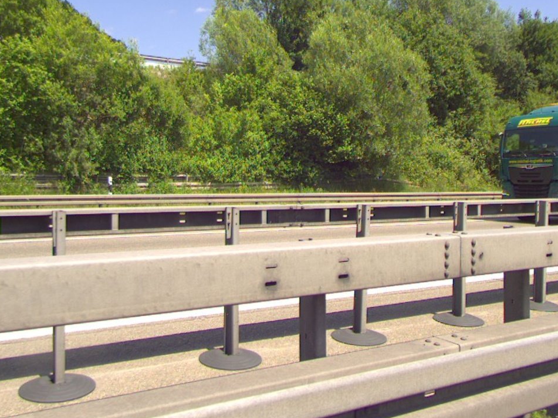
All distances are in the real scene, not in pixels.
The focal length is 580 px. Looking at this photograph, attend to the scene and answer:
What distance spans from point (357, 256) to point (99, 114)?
2022cm

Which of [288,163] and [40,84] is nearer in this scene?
[40,84]

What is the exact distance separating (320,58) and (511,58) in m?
23.6

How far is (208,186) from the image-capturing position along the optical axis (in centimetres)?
2477

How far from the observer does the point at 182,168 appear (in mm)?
24705

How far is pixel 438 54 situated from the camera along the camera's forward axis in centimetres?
3784

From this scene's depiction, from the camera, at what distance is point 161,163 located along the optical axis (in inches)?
933

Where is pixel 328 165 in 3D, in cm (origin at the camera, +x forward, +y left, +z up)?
(2981, -250, 218)

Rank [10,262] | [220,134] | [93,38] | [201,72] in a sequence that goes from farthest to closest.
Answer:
[201,72] → [220,134] → [93,38] → [10,262]

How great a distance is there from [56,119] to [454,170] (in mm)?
23600

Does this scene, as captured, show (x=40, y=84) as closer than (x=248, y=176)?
Yes

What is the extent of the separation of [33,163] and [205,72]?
522 inches

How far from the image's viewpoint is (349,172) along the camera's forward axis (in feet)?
102

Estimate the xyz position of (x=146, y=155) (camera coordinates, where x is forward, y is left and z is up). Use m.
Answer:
(23.64, 5.51, 2.12)

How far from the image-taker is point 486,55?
1791 inches

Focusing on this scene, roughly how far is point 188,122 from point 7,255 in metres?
16.7

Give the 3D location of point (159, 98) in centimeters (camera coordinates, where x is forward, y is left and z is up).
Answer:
(2378, 502, 447)

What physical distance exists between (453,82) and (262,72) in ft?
47.4

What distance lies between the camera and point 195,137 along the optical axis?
25264 mm

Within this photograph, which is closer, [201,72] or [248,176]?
[248,176]

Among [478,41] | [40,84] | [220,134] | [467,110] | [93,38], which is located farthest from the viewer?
[478,41]

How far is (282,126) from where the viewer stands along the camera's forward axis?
2720 centimetres

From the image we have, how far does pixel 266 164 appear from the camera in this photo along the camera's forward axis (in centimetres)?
2721
